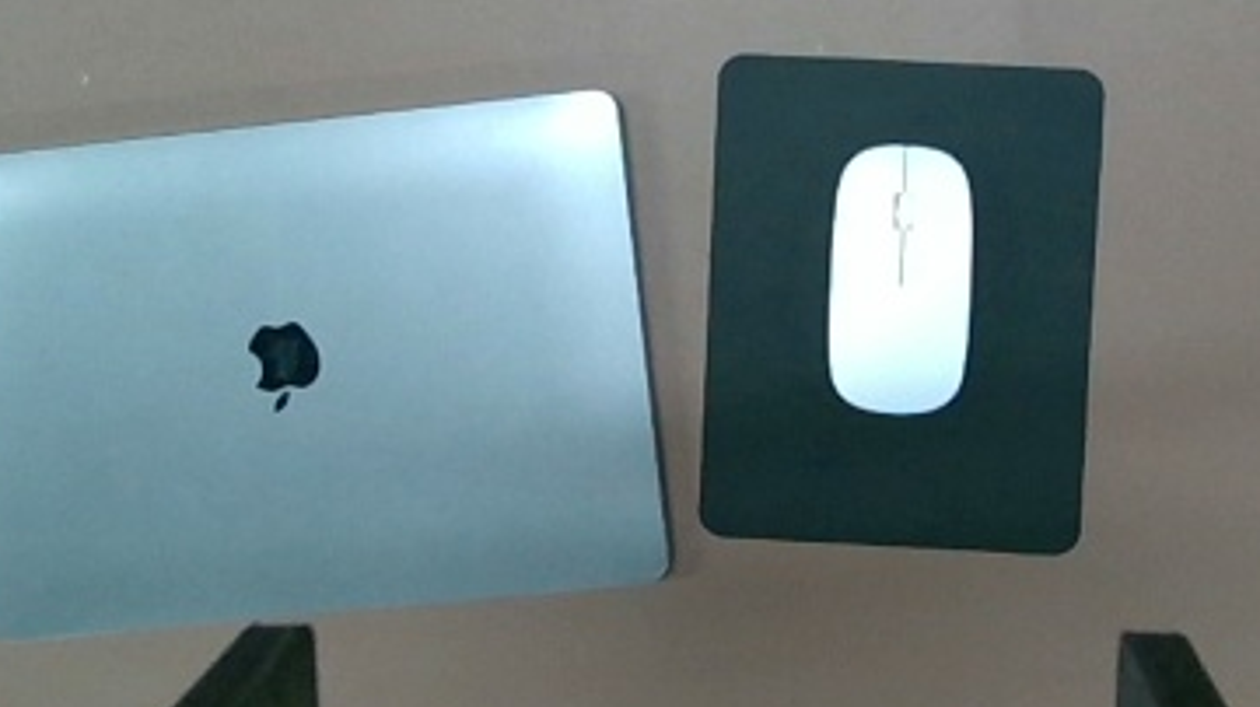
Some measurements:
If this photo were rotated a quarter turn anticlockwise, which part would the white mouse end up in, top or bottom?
top
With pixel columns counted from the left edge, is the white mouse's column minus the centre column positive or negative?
positive
